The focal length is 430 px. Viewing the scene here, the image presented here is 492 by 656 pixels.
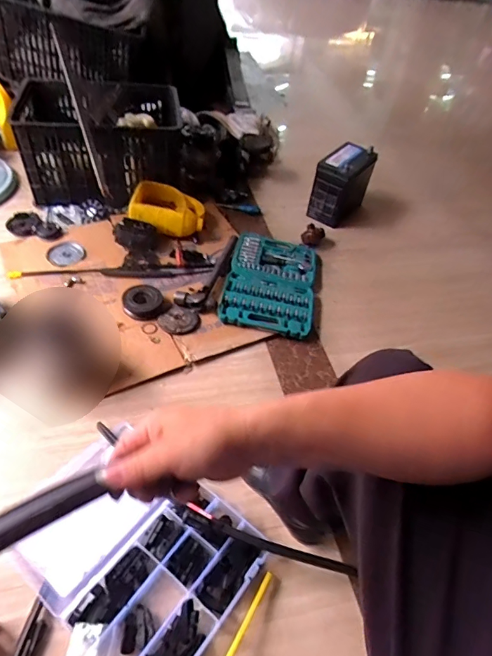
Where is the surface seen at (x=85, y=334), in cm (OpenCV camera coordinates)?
(-35.0, 1.3, 93.8)

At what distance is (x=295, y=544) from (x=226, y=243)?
2.977ft

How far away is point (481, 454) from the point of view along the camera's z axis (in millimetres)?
356

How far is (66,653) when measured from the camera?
2.133 ft

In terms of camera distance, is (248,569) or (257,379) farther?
(257,379)

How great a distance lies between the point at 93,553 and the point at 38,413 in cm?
34.7

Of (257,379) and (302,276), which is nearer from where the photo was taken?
(257,379)

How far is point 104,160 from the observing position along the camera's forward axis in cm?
133.1

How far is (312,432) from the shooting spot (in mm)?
347

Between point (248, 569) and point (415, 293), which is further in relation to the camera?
point (415, 293)

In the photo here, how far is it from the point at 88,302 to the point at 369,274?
38.90 inches

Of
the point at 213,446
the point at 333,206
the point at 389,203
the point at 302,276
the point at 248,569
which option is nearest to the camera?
the point at 213,446

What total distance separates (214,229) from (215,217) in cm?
6.4

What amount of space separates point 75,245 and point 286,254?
0.645m

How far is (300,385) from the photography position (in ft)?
3.526

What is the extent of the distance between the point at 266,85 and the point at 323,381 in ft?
6.652

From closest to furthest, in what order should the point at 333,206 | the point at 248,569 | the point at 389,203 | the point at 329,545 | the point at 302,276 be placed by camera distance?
the point at 248,569 < the point at 329,545 < the point at 302,276 < the point at 333,206 < the point at 389,203

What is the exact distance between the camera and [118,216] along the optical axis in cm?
138.2

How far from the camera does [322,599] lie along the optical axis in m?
0.762

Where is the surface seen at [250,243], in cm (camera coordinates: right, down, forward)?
(1.3, -26.7, 135.3)

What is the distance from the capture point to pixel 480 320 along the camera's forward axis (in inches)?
54.17

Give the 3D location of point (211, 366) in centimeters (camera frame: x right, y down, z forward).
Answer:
(-8.6, 9.5, 106.6)

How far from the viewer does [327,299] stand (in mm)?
1322
